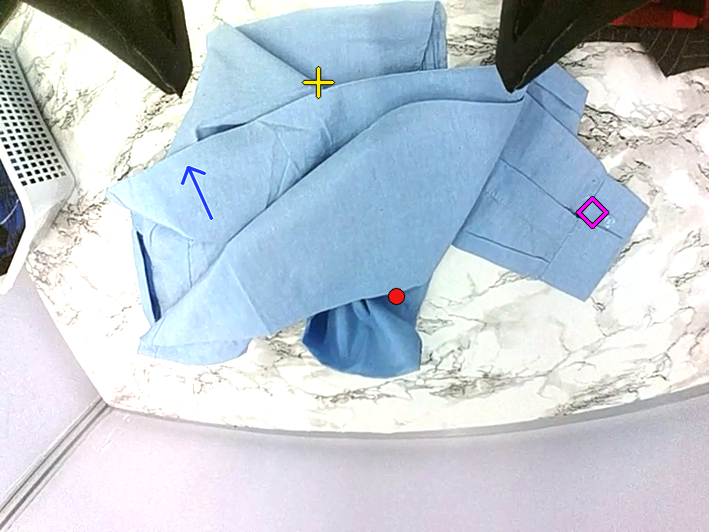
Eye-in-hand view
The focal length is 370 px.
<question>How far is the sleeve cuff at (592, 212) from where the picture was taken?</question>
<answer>10.3in</answer>
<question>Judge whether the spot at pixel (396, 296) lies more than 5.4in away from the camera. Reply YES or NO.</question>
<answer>YES</answer>
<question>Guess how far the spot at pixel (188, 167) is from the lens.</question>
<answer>9.6in</answer>
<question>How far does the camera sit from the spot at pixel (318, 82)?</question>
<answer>10.7in</answer>
